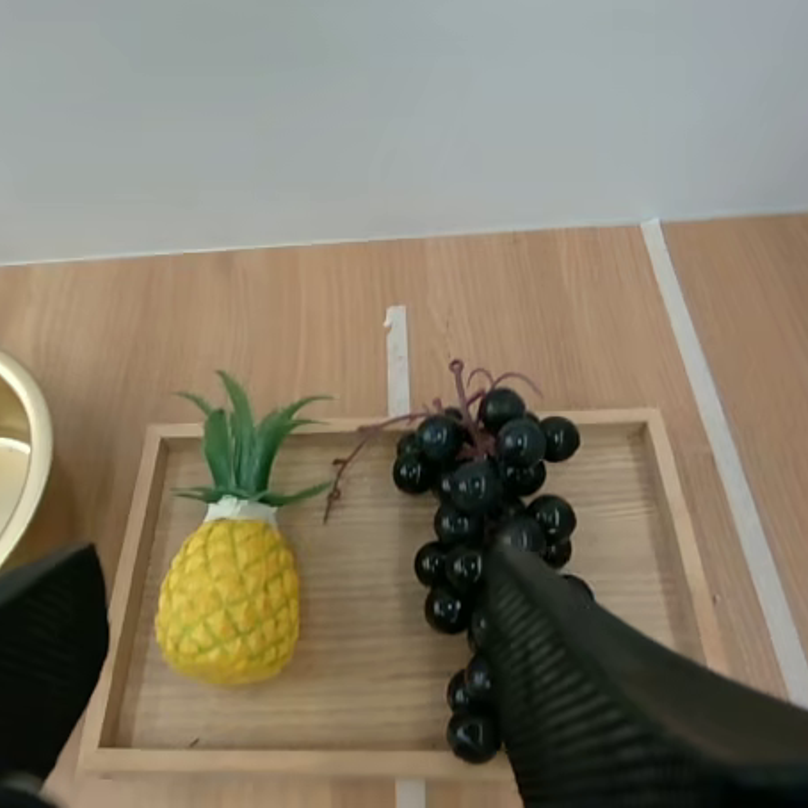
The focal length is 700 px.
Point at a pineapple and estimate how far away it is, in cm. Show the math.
Pixel: (228, 598)
Endpoints: (227, 683), (255, 427)
Size in pixels = sqrt((255 - 227)^2 + (683 - 427)^2) = 258 px
Real size ≈ 10.6 cm
Depth = focal length * real size / size in pixels = 700 * 10.6 / 258 = 28.8 cm
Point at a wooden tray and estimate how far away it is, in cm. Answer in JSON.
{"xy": [358, 709], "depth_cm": 29.2}
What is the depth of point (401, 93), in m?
0.365
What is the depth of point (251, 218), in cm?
44.0
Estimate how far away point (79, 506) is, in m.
0.366
